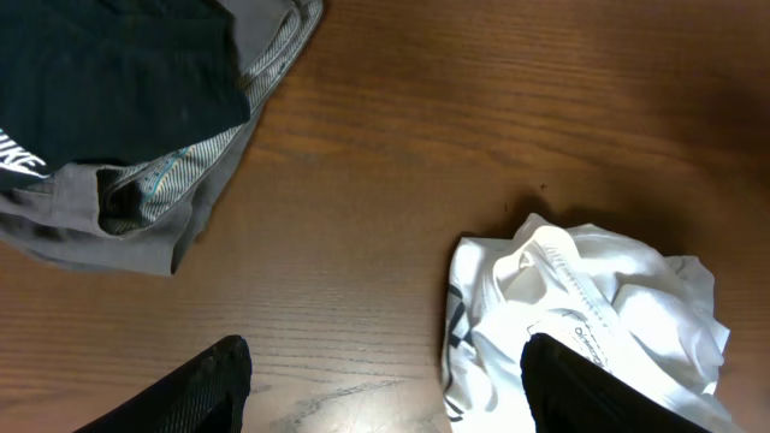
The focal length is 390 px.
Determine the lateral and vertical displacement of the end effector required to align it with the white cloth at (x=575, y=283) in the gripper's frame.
right: 13.0 centimetres, then down: 8.7 centimetres
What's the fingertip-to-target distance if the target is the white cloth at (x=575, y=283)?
about 21.7 centimetres
